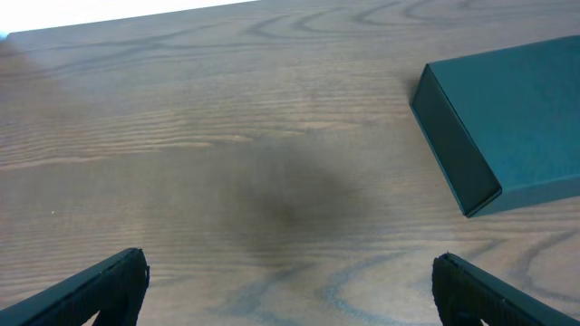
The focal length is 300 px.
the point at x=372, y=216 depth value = 0.358 m
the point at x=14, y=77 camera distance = 0.543 m
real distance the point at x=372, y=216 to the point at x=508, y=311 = 0.301 m
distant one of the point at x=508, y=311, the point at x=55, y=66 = The point at x=55, y=66
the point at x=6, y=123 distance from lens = 0.486 m
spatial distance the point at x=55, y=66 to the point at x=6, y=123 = 0.136 m
